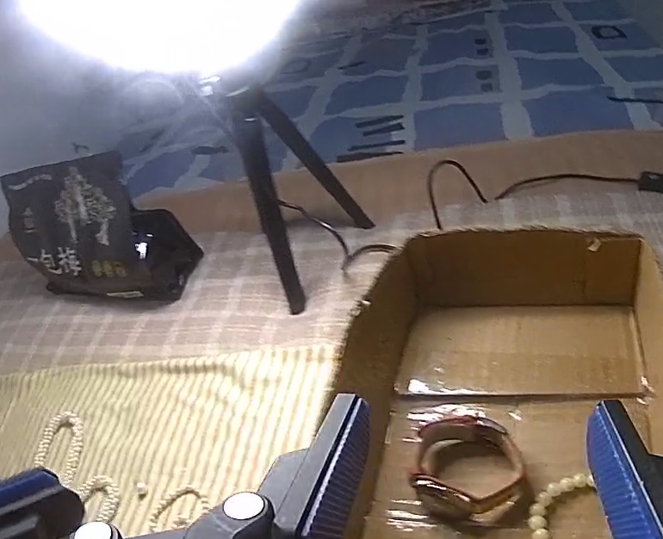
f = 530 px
1. Estimate depth: pixel (628,9).
Around 128.8 cm.
2. Can you tell how far pixel (75,399) is from the camera?
Around 42.3 cm.
3. Could you work out the distance between pixel (418,537) and pixel (528,41)?
Around 82.5 cm.
